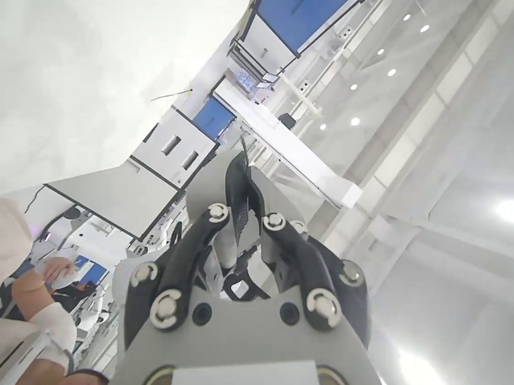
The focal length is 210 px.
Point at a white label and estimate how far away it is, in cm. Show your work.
Position in the image: (289, 377)
Endpoints: (172, 378), (317, 378)
Size in pixels = 317 - 172 = 145 px
Actual size ≈ 4.2 cm
Depth = focal length * actual size / size in pixels = 210 * 4.2 / 145 = 6.1 cm
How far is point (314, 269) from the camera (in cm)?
6.7
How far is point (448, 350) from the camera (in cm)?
248.2
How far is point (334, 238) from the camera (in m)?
3.94
